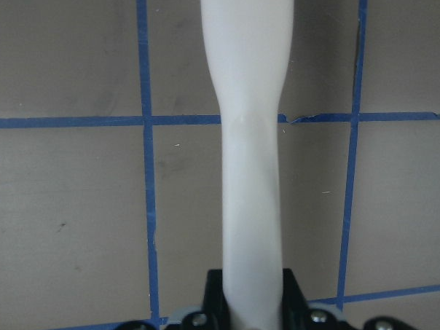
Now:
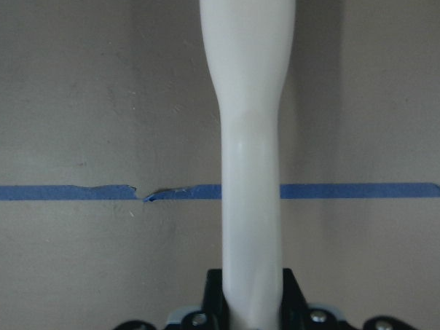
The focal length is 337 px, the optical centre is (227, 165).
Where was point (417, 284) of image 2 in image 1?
[426, 170]
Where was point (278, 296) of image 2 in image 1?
on the gripper
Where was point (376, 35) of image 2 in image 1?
[407, 35]
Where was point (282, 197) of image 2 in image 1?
[361, 120]
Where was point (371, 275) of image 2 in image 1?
[404, 165]
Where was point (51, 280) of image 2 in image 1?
hidden
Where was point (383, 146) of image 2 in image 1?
[410, 92]
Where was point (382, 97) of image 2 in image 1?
[409, 66]
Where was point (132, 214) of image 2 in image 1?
[283, 131]
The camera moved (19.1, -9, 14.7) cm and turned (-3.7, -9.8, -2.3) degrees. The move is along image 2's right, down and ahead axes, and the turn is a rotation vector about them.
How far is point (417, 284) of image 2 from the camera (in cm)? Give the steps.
Match in image 1: (426, 170)
Lens distortion: small
With the camera's turn undone = (426, 170) rotated by (3.7, 9.8, 2.3) degrees = (514, 158)
Disparity in y = 158 - 284 = -126 px
Pixels from centre = 158 - 165 = -7 px
Depth = (focal length × move down - pixels from centre × move ahead) / disparity = (337 × (-9) - (-7) × 14.7) / (-126) = (-3033 - (-102.9)) / (-126) = -2930.1 / (-126) = 23.3 cm
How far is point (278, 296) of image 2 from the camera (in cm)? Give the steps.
Match in image 1: it moves with the camera, so can't triangulate
Depth ≈ 12.8 cm
